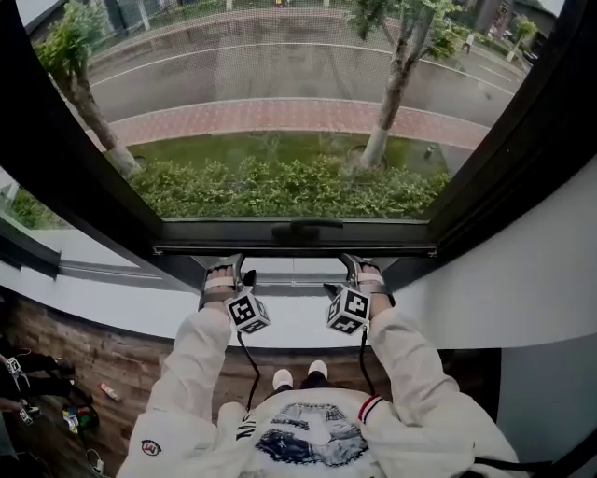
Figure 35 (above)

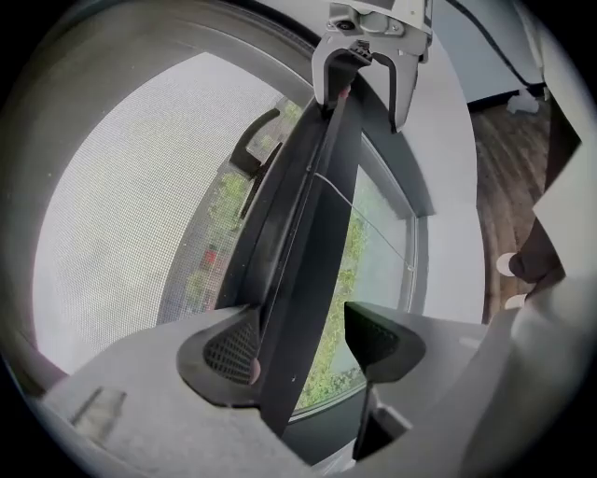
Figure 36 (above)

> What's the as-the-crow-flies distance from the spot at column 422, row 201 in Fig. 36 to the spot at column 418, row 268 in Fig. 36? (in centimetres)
~37 centimeters.
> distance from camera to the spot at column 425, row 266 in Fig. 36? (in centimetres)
~63 centimeters.
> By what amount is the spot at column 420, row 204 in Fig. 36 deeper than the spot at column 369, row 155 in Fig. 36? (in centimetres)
~16 centimeters.
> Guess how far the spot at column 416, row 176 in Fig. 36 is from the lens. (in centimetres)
~51 centimeters.
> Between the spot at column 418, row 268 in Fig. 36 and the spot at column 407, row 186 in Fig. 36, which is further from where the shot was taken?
The spot at column 418, row 268 in Fig. 36.
